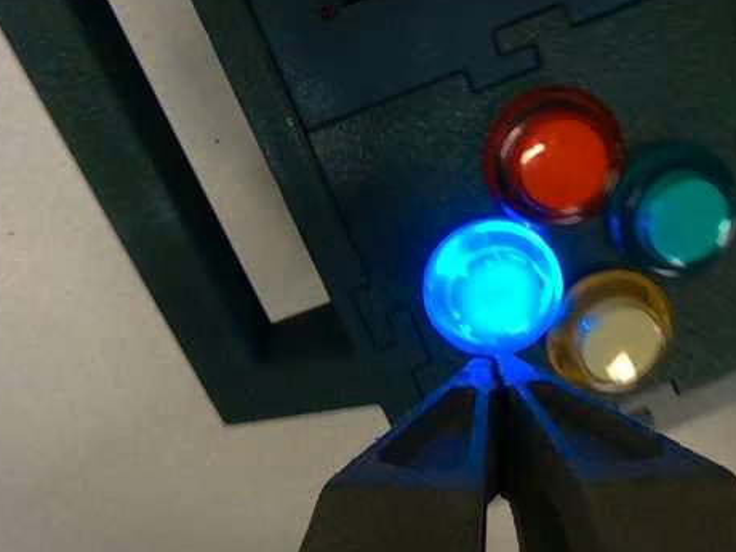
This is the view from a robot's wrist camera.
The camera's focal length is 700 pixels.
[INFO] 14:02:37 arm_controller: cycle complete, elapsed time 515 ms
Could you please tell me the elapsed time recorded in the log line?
The recorded elapsed time is 515 ms.
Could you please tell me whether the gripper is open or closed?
Closed, or nearly so
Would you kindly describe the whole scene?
A dark panel with a handle-like frame and four round, coloured buttons rests on a pale surface. The buttons are red, green, amber and blue, and the blue one is glowing brightly. The dark jaws of a gripper point at the blue button from the bottom of the view.
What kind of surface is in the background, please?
A plain, pale surface
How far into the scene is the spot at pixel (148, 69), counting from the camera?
Looks like 22.9 centimeters.
